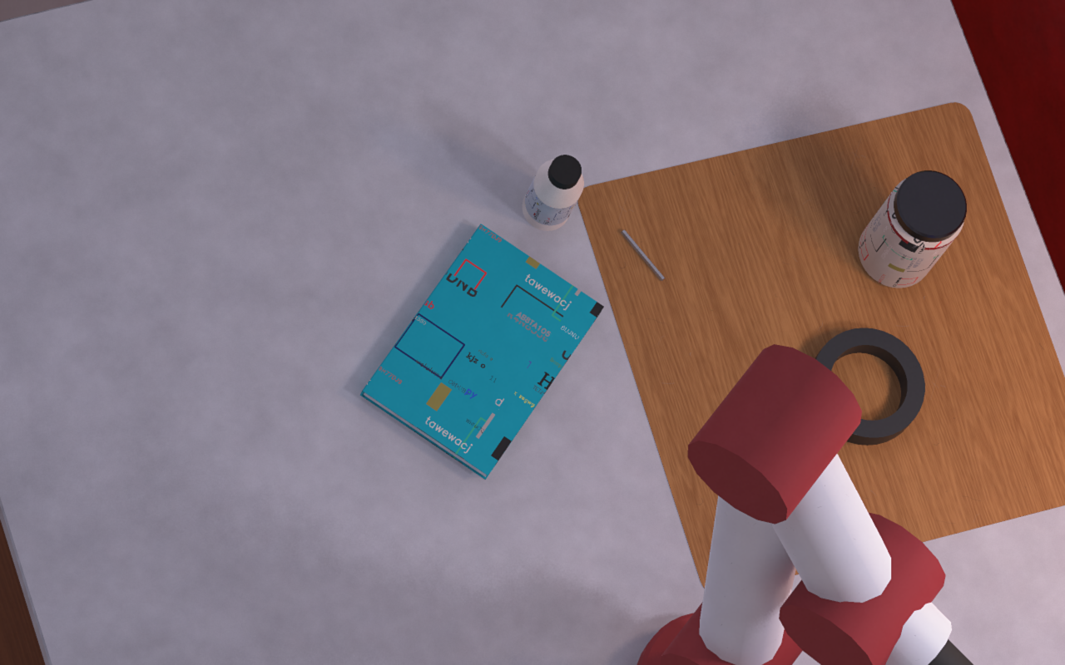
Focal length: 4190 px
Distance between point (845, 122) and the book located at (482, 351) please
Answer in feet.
1.5 ft

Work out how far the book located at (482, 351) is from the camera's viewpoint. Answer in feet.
12.9 ft

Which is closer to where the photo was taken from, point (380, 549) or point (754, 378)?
Point (754, 378)

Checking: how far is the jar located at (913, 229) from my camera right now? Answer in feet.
12.9 ft

